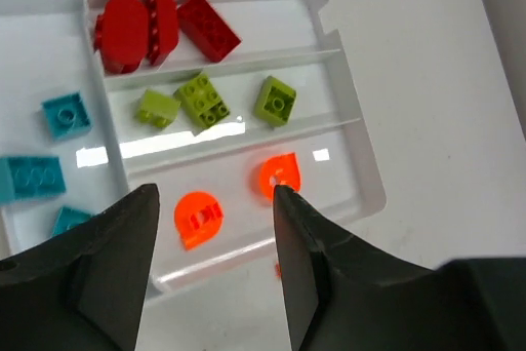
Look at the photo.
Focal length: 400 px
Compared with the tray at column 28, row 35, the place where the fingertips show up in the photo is lower.
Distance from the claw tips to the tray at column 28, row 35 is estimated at 283 millimeters.
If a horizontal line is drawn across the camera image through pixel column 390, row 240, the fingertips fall above it.
